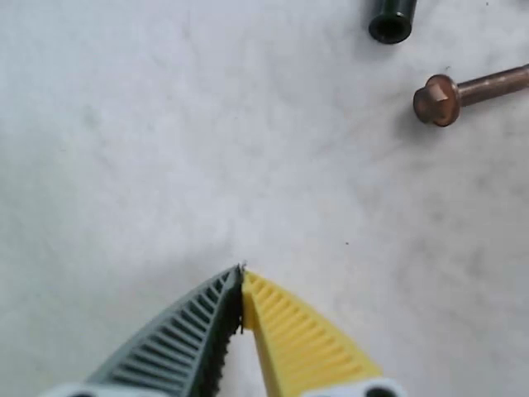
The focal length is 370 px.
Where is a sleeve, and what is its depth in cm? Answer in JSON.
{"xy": [391, 17], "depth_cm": 16.2}
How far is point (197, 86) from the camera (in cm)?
16.8
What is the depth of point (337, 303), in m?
0.142
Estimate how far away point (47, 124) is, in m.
0.166
